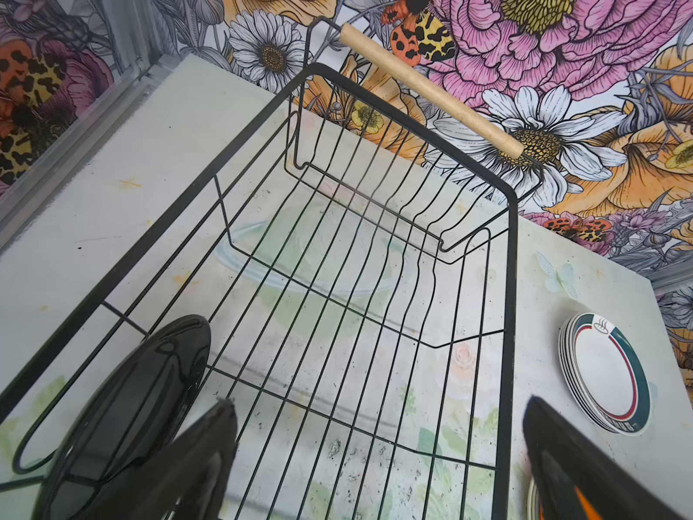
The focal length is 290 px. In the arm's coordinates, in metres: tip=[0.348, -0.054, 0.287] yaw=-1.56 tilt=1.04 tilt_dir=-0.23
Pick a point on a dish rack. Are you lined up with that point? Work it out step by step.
Dish rack: at (341, 262)
Where the gripper would land if lowered vertically: (281, 428)
Gap right in the image ≈ 0.051 m
Gap up in the image ≈ 0.191 m
Image right, in the arm's axes = (cos(yaw), sin(yaw)) = (cos(-1.56), sin(-1.56)) = (0.011, -1.000)
Image up, in the arm's axes = (-sin(yaw), cos(yaw)) = (1.000, 0.011)
Move = gap right · image right + gap up · image up = 0.051 · (0.011, -1.000) + 0.191 · (1.000, 0.011) = (0.192, -0.049) m
Goal = tip + move = (0.348, -0.054) + (0.192, -0.049) = (0.540, -0.103) m
Length of the move = √(0.192² + (-0.049)²) = 0.198 m
Lined up (within 0.02 m)? 0.198 ≥ 0.02, so no
